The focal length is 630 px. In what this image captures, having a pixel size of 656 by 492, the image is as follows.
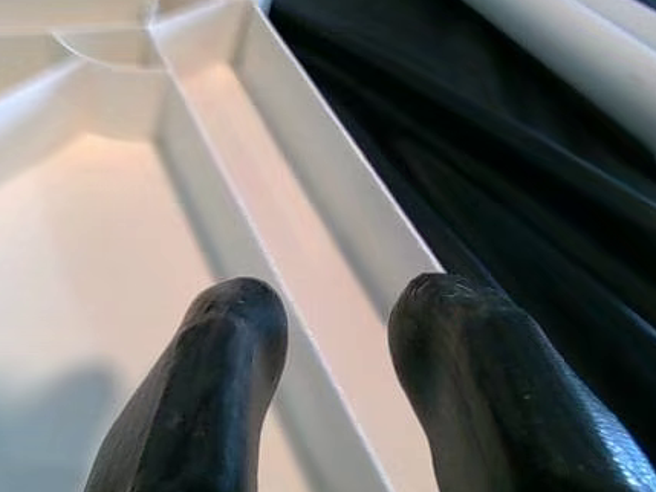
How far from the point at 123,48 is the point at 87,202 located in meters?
0.074

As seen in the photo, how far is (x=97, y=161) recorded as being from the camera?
208mm

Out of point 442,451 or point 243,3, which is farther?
point 243,3

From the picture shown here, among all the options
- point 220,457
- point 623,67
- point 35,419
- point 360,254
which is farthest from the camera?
point 623,67

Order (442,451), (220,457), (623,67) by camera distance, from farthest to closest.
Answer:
(623,67) > (442,451) > (220,457)

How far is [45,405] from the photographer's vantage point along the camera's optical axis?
0.146 meters

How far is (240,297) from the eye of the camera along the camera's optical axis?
90 millimetres

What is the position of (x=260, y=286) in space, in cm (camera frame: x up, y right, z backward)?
(-0.6, -1.1, -9.6)

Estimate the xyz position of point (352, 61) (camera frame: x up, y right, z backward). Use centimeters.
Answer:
(8.4, 1.1, -28.8)

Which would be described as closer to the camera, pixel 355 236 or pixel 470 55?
pixel 355 236

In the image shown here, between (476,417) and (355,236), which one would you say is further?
(355,236)

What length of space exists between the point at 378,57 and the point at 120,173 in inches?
5.38

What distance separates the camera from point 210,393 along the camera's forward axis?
67 mm

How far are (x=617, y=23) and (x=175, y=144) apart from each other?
262 millimetres

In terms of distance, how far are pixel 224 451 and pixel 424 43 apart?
307 millimetres

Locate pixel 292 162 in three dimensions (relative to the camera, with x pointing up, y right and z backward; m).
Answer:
(0.031, -0.013, -0.234)

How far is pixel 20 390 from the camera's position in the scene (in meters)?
0.147

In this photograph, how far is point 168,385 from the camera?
68mm

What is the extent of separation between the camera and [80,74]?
0.210 meters

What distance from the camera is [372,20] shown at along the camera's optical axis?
0.337 metres

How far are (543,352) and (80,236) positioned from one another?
0.151m

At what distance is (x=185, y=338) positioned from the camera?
78 mm

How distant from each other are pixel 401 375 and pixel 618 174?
231mm
